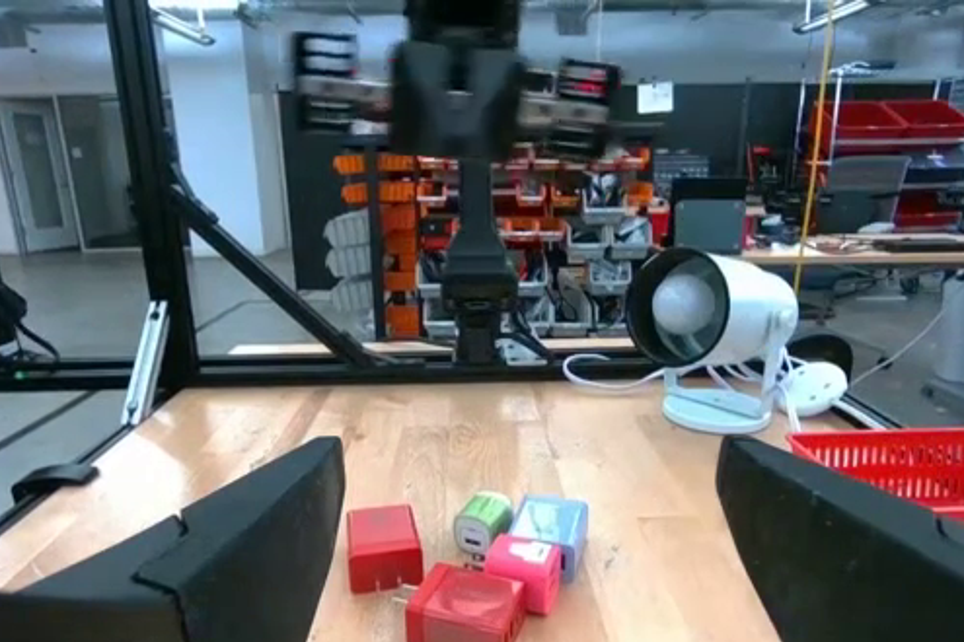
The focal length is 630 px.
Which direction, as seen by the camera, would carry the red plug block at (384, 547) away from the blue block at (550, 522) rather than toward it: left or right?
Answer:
left
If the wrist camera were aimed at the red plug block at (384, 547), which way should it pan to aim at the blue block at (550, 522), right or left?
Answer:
right
